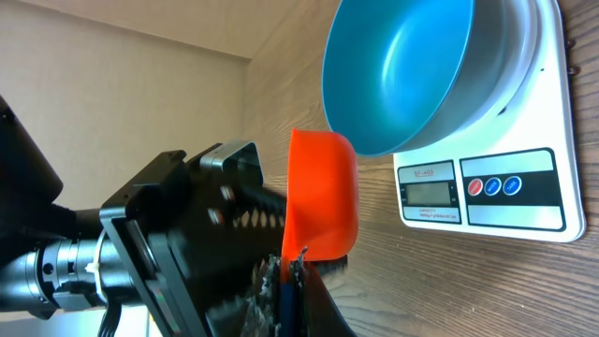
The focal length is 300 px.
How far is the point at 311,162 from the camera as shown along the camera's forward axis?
114 millimetres

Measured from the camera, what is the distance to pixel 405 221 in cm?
31.4

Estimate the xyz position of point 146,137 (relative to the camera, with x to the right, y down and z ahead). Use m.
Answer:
(-0.436, -0.086, 0.877)

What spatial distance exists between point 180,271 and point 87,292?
61 millimetres

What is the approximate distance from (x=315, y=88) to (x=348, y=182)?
1.477 ft

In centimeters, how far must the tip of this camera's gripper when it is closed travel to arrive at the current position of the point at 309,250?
1.6

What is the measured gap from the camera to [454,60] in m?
0.245

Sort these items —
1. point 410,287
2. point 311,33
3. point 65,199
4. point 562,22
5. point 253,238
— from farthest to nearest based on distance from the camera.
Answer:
point 65,199 → point 311,33 → point 410,287 → point 562,22 → point 253,238

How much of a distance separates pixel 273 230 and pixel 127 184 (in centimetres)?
7.2

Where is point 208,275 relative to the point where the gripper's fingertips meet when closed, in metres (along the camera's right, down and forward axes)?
(-0.040, 0.014, 0.043)

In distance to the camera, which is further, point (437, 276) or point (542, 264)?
point (437, 276)

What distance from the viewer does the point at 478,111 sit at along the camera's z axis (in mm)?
215

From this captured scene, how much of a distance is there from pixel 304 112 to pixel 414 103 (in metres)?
0.311

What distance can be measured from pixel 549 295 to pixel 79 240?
0.300 m

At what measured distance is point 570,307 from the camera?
20.1cm

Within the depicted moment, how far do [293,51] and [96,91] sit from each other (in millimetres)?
558

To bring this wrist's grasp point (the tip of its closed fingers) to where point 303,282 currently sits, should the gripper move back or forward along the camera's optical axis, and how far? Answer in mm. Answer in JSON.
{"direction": "back", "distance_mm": 18}

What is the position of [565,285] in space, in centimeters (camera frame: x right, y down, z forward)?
(18.1, 8.0, 20.3)

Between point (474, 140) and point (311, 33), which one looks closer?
point (474, 140)

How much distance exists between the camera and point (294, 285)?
79 mm

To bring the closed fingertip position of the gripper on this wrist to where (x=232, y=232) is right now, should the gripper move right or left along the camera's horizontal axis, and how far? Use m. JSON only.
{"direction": "left", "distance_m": 0.029}

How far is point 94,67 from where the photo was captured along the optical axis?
0.801m

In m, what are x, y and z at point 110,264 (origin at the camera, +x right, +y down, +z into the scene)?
(-0.091, 0.048, 0.147)

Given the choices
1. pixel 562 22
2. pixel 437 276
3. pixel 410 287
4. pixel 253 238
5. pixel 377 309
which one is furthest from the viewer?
pixel 377 309

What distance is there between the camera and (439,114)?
184 millimetres

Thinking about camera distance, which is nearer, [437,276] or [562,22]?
[562,22]

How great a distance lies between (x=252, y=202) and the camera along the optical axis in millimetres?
169
